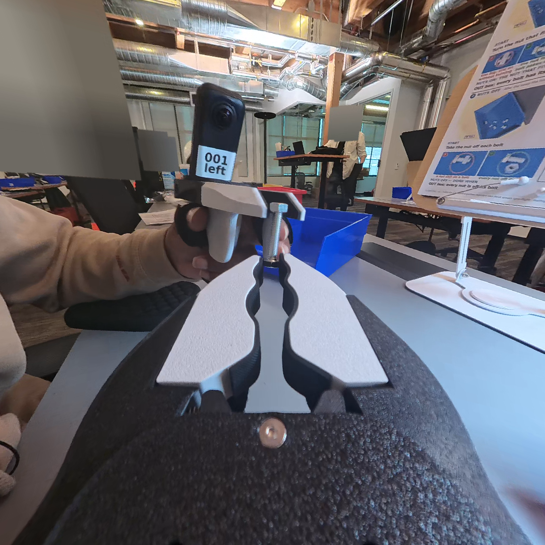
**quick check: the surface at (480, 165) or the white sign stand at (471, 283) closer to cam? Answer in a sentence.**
It's the surface at (480, 165).

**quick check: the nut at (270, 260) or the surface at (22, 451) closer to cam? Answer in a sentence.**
It's the nut at (270, 260).

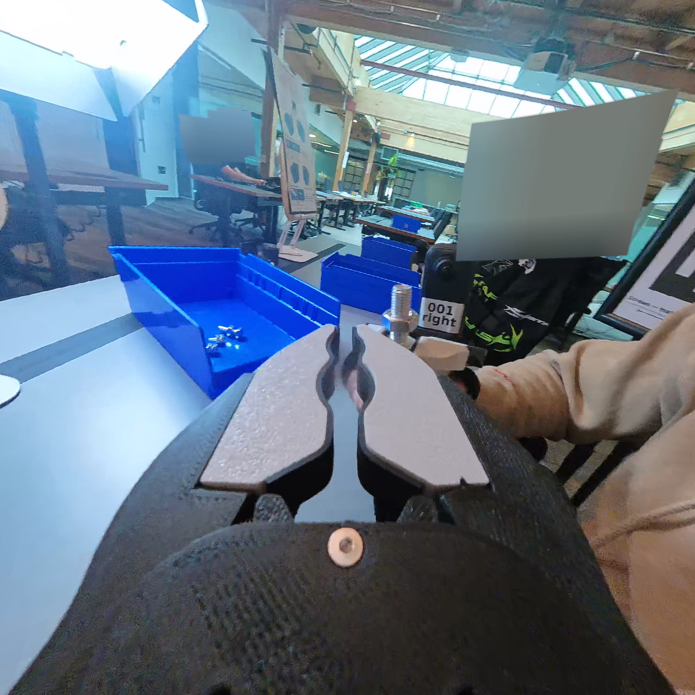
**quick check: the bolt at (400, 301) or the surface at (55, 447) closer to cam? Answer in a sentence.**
It's the bolt at (400, 301).

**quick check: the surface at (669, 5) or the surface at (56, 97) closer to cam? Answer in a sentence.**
It's the surface at (56, 97).

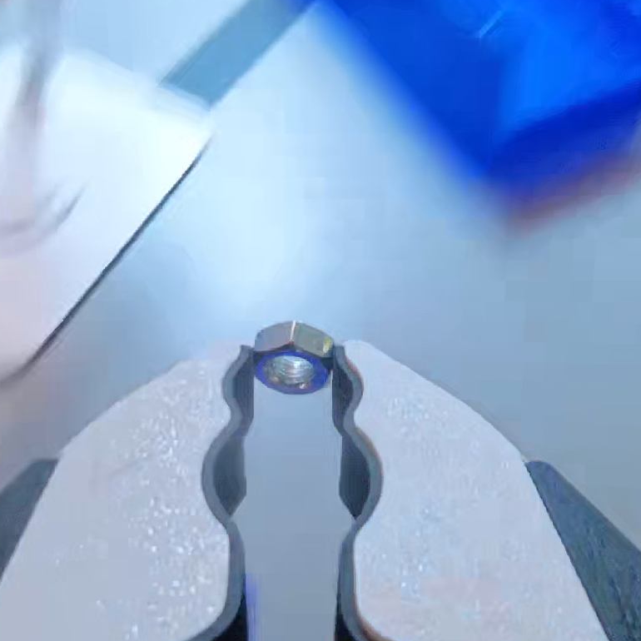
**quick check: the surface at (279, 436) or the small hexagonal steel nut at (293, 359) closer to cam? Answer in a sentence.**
It's the small hexagonal steel nut at (293, 359).

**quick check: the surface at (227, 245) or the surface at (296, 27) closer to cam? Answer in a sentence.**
It's the surface at (227, 245).

